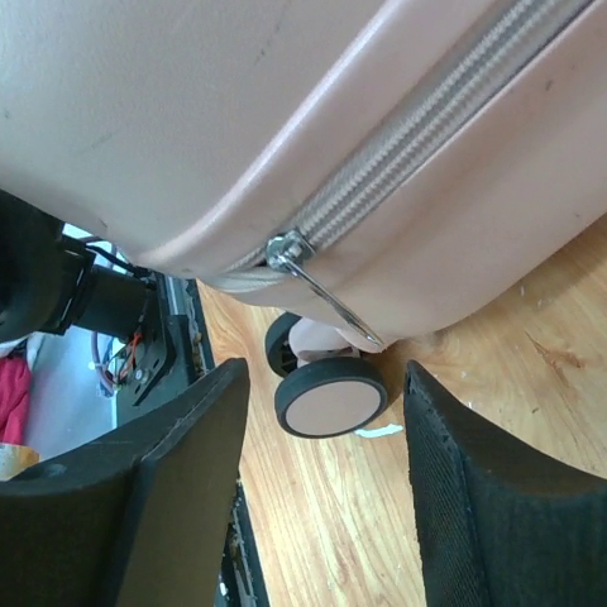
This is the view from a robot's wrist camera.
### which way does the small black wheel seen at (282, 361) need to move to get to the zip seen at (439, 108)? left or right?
right

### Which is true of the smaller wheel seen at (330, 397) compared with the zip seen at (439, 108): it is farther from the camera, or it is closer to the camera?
farther

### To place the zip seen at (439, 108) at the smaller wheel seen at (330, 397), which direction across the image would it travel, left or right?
left

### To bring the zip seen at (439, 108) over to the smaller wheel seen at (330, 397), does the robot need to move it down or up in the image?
down

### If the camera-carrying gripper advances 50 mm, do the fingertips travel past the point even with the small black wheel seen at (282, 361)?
no

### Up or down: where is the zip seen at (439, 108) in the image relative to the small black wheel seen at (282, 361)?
up

